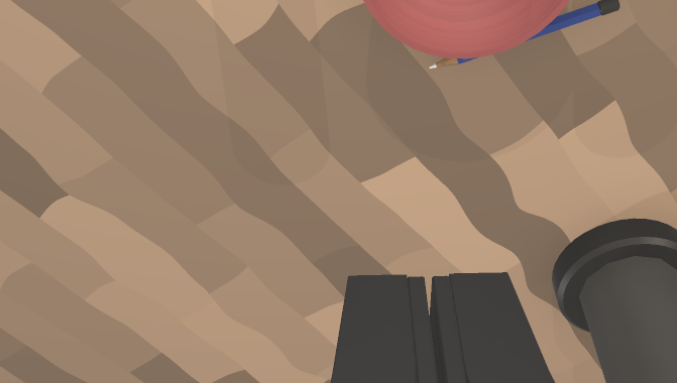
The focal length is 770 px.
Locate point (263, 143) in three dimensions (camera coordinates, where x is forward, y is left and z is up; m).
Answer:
(0.439, 0.043, 0.027)

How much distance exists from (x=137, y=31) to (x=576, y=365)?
0.385 meters

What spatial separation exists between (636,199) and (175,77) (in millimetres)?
280

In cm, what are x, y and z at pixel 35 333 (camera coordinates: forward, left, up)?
(54.3, 21.1, -9.9)

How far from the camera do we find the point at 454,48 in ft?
1.202

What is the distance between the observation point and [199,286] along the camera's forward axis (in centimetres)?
51.2

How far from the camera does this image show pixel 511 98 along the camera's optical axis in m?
0.417

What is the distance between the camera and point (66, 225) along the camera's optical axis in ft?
1.573

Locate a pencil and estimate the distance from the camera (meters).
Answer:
(558, 23), 0.381 meters

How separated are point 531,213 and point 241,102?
189 mm

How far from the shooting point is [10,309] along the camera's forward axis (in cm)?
52.8

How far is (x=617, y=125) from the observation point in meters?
0.427

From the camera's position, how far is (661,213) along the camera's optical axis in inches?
18.40

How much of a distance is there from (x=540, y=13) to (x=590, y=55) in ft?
0.195

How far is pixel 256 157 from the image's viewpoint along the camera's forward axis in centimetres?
44.5
